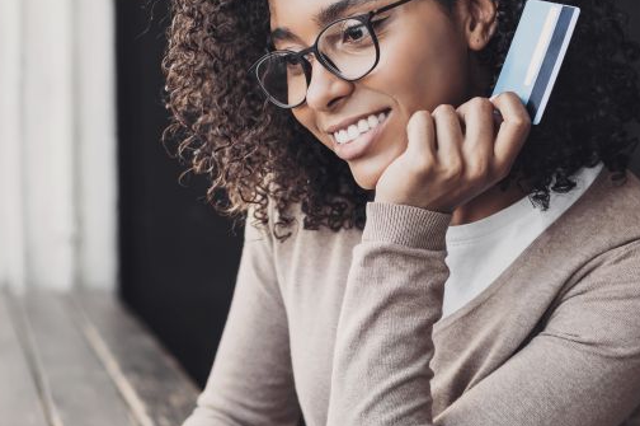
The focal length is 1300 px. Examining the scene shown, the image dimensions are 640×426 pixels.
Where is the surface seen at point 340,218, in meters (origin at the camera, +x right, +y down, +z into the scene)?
(0.02, 0.01, 1.54)

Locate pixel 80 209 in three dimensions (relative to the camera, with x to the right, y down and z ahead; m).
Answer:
(-0.60, -0.01, 3.27)

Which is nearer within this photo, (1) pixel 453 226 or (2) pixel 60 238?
(1) pixel 453 226

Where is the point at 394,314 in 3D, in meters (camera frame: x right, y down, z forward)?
(0.07, 0.09, 1.19)

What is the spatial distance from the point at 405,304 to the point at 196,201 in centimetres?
213

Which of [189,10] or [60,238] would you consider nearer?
[189,10]

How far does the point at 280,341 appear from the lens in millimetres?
1581

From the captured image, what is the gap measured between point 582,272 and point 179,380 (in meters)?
1.04

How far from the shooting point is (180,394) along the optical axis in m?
2.08

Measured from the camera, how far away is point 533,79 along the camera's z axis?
1326mm

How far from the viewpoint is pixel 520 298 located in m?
1.33

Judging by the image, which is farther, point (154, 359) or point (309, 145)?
point (154, 359)

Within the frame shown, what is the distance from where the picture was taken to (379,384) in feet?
3.87

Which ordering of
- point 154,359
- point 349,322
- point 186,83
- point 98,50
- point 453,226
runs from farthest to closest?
point 98,50 > point 154,359 > point 186,83 > point 453,226 > point 349,322

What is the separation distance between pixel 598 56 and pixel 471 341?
38 cm

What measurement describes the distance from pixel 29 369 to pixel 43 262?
1.03 metres

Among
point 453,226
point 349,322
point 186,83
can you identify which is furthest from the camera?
point 186,83

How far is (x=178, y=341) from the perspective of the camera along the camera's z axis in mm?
3323

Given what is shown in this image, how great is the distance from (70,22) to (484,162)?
216 cm

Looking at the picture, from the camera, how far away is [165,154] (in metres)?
3.26

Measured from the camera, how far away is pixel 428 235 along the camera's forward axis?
4.04 feet

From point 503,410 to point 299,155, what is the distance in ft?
1.70

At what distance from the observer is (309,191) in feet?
5.12
